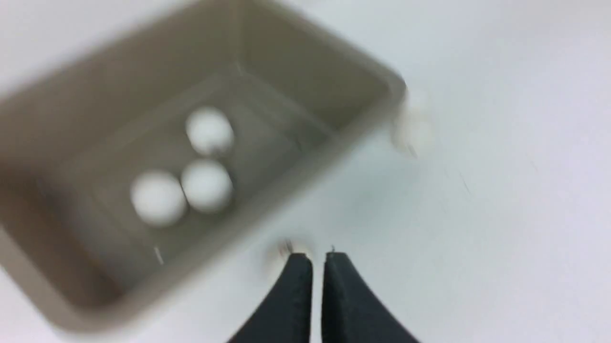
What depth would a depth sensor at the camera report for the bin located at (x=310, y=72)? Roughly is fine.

The bin located at (x=310, y=72) sits 40 centimeters from the camera.

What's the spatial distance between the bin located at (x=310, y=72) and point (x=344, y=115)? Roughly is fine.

The 3D distance between the bin located at (x=310, y=72) and point (x=344, y=115) comes to 5 centimeters.

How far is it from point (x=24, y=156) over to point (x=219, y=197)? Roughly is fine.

Point (x=219, y=197) lies at a distance from point (x=24, y=156) of about 16 centimeters.

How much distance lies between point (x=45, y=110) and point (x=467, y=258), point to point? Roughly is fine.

The actual distance between point (x=45, y=110) and point (x=467, y=258) is close to 36 centimeters.

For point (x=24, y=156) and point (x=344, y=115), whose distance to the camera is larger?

Between point (x=24, y=156) and point (x=344, y=115), the more distant from the lens is point (x=344, y=115).

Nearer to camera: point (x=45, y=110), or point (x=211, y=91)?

Comparing point (x=45, y=110) and point (x=211, y=91), the smaller distance from the camera belongs to point (x=45, y=110).

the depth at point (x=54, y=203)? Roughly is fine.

The range from the camera to point (x=54, y=203) is 36 centimeters.

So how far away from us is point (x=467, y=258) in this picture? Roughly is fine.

Point (x=467, y=258) sits 36 centimeters from the camera.

